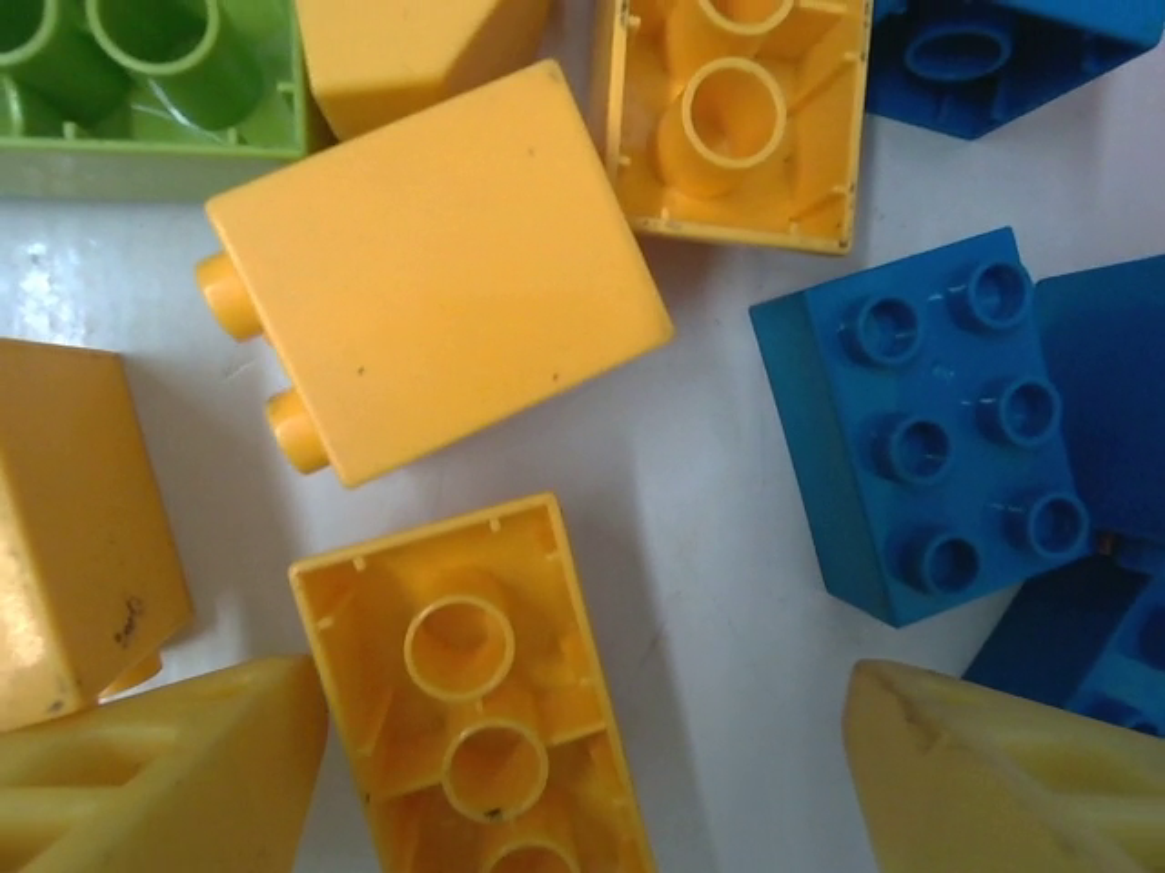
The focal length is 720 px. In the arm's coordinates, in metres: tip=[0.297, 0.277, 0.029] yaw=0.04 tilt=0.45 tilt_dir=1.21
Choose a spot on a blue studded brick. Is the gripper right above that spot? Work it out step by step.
Blue studded brick: at (929, 428)
Where the gripper would land: (589, 692)
Offset right in the picture ≈ 0.044 m
Offset up in the picture ≈ 0.035 m
Picture right, in the arm's axes = (cos(yaw), sin(yaw)) = (cos(0.04), sin(0.04)) = (0.999, 0.040)
Picture up, in the arm's axes = (-sin(yaw), cos(yaw)) = (-0.040, 0.999)
Move = offset right × picture right + offset up × picture up = 0.044 × (0.999, 0.040) + 0.035 × (-0.040, 0.999) = (0.043, 0.037) m
Goal = tip + move = (0.297, 0.277) + (0.043, 0.037) = (0.340, 0.314) m
Distance to move = √(0.043² + 0.037²) = 0.057 m
Lined up (within 0.02 m)? 0.057 ≥ 0.02, so no
